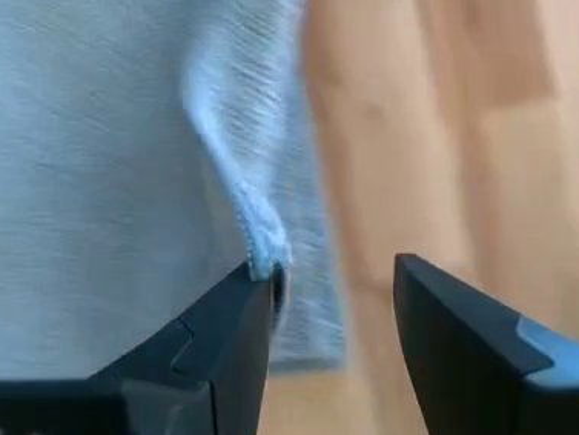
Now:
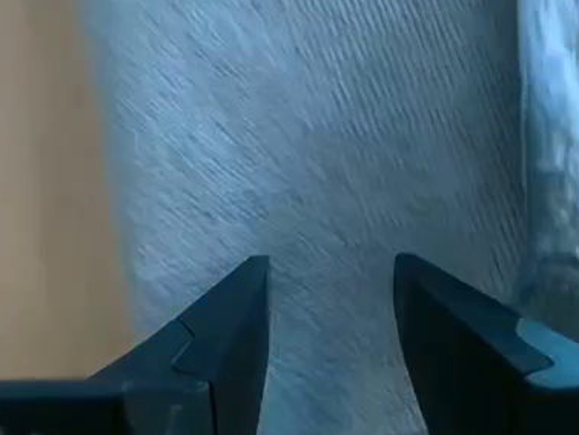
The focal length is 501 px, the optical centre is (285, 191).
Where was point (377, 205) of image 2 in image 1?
[89, 234]
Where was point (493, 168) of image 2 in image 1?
[186, 207]
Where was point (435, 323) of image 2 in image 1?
on the gripper
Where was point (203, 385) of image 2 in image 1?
on the gripper
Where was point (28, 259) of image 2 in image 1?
out of view
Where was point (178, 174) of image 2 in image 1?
out of view
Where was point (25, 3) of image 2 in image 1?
out of view
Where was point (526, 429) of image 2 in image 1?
on the gripper
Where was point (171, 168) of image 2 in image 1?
out of view
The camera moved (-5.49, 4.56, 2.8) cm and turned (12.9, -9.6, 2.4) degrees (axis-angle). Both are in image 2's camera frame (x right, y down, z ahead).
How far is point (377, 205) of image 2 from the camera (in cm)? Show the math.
In image 1: (89, 234)
Lens distortion: small
With the camera's turn undone = (89, 234) rotated by (-12.9, 9.6, -2.4) degrees = (179, 353)
Parallax in x = 179 − 377 = -198 px
Pixels from centre = 179 − 285 = -106 px
Depth = (focal length × move right − pixels from centre × move ahead) / parallax = (501 × (-5.49) − (-106) × 2.8) / (-198) = (-2750.49 − (-296.8)) / (-198) = -2453.69 / (-198) = 12.4 cm
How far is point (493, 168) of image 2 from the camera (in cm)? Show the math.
In image 1: (186, 207)
Lens distortion: small
With the camera's turn undone = (186, 207) rotated by (-12.9, 9.6, -2.4) degrees = (273, 324)
Parallax in x = 273 − 493 = -220 px
Pixels from centre = 273 − 285 = -12 px
Depth = (focal length × move right − pixels from centre × move ahead) / parallax = (501 × (-5.49) − (-12) × 2.8) / (-220) = (-2750.49 − (-33.6)) / (-220) = -2716.89 / (-220) = 12.3 cm
